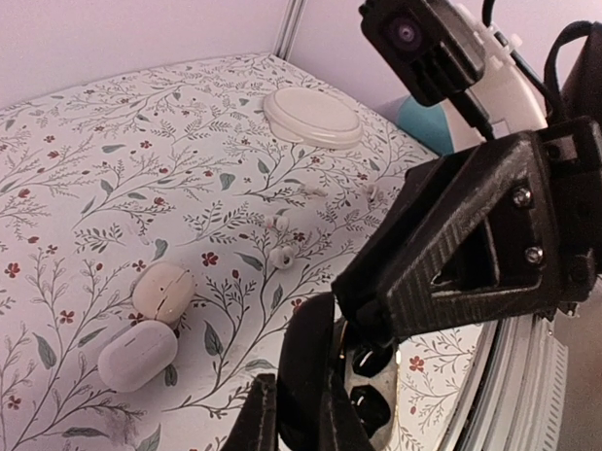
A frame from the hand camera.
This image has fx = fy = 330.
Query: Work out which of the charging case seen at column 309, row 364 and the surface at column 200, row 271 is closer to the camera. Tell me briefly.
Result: The charging case seen at column 309, row 364 is the nearer one.
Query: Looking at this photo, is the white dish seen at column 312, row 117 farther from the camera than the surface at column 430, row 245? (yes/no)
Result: Yes.
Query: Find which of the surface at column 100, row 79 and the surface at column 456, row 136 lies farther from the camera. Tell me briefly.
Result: The surface at column 100, row 79 is further.
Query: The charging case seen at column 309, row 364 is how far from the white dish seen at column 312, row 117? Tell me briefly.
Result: I'd say 19.1 inches.
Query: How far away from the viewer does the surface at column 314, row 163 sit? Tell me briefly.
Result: 18.7 inches, roughly.
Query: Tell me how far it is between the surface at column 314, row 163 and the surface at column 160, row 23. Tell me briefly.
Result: 16.1 inches
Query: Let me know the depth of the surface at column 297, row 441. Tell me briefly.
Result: Close to 2.8 inches.
